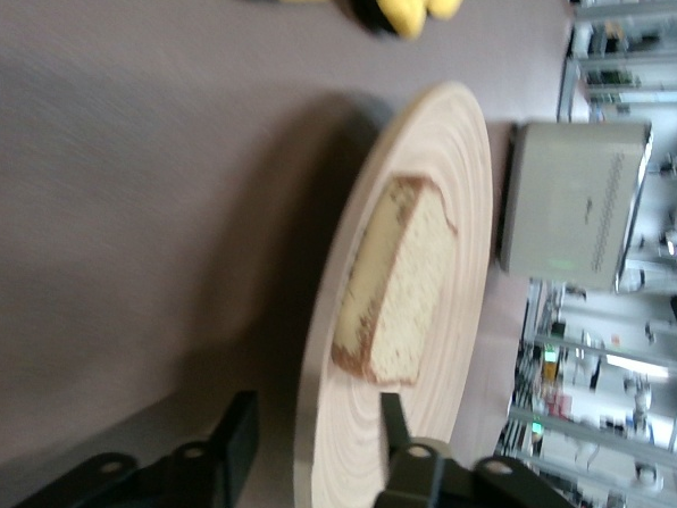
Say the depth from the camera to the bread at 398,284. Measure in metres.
0.203 metres

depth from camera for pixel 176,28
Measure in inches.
5.4 inches

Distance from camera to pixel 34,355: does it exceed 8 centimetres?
yep

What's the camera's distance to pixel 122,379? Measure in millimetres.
137 millimetres

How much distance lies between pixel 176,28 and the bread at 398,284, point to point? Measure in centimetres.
13.1 centimetres

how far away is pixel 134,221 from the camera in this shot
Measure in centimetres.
13.4 centimetres

